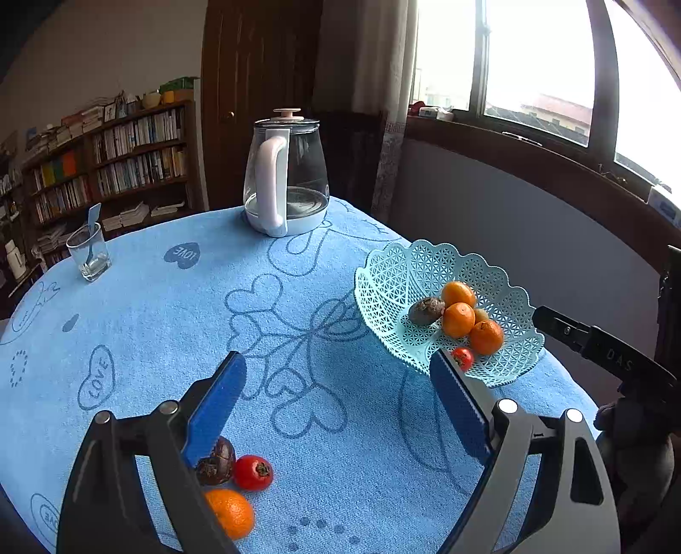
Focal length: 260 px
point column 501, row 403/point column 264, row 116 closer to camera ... Point column 501, row 403
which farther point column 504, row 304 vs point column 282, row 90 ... Point column 282, row 90
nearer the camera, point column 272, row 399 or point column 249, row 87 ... Point column 272, row 399
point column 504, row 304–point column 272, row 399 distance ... 0.284 meters
